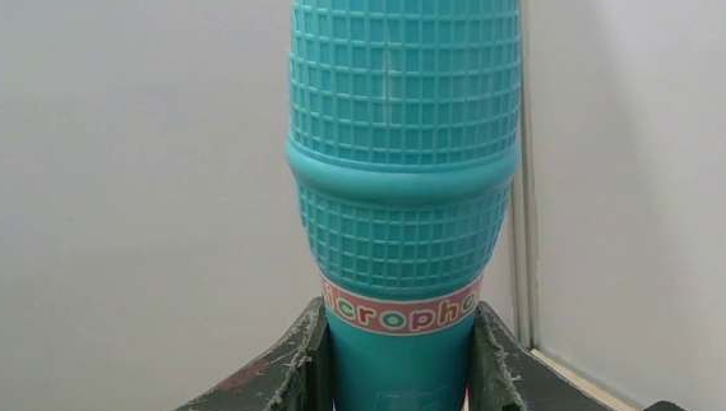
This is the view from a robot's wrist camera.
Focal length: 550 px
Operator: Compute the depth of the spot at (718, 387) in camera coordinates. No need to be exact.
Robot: 58 cm
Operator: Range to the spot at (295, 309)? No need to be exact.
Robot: 73 cm
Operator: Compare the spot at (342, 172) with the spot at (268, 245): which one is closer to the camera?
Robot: The spot at (342, 172)
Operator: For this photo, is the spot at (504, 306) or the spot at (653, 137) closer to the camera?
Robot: The spot at (653, 137)
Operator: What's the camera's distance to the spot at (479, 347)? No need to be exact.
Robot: 11 cm
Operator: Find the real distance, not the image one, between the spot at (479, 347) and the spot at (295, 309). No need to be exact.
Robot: 64 cm
